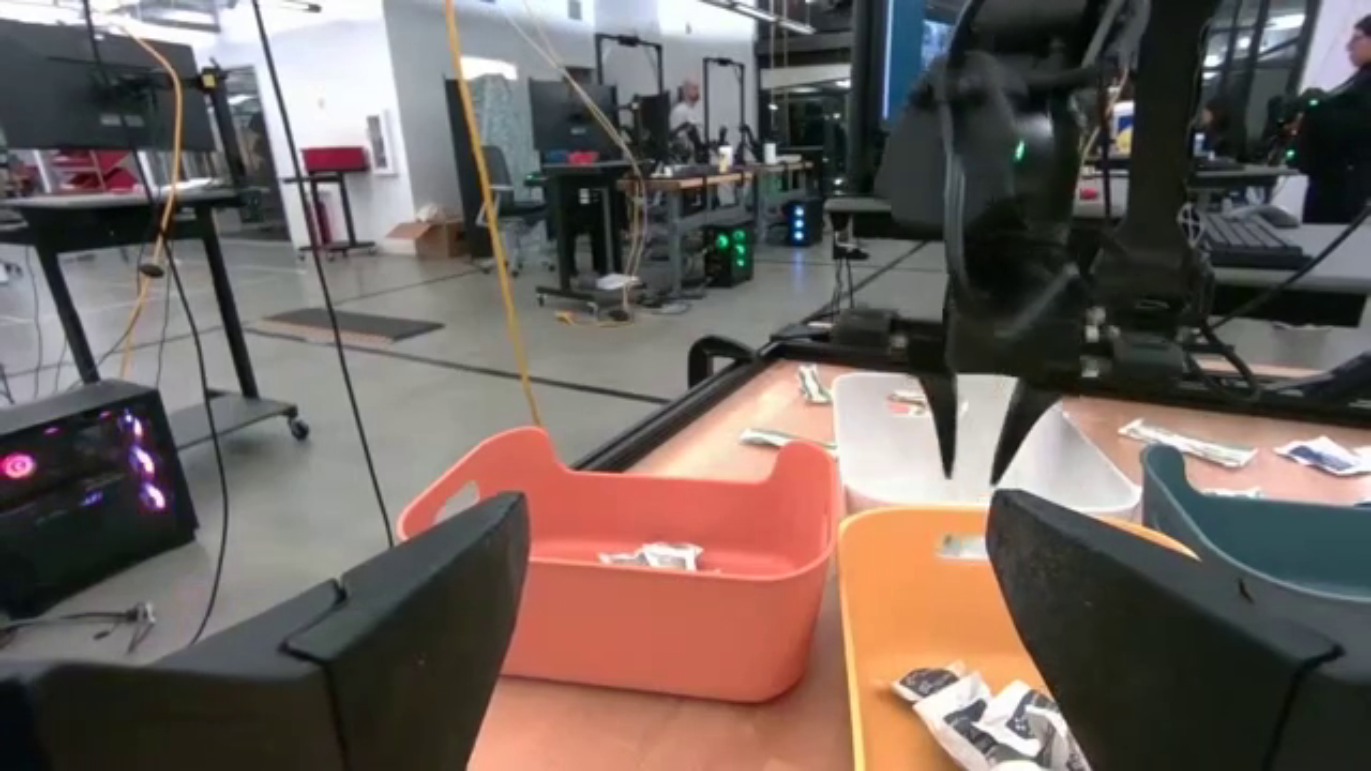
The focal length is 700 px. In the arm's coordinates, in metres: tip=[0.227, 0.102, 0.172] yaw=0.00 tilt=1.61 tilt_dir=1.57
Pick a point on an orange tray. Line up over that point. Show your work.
Orange tray: pixel (926, 613)
Where the gripper would land: below the picture
Error right in the picture ~ 0.091 m
Error up in the picture ~ 0.173 m
Picture right, in the arm's axes = (cos(yaw), sin(yaw)) = (cos(0.00), sin(0.00)) = (1.000, 0.000)
Picture up, in the arm's axes = (-sin(yaw), cos(yaw)) = (0.000, 1.000)
Move = error right * picture right + error up * picture up = 0.091 * (1.000, 0.000) + 0.173 * (0.000, 1.000) = (0.091, 0.173) m
Goal = tip + move = (0.227, 0.102) + (0.091, 0.173) = (0.318, 0.275) m
Distance to move = sqrt(0.091**2 + 0.173**2) = 0.195 m
Already lined up (within 0.02 m)? 0.195 >= 0.02, so no
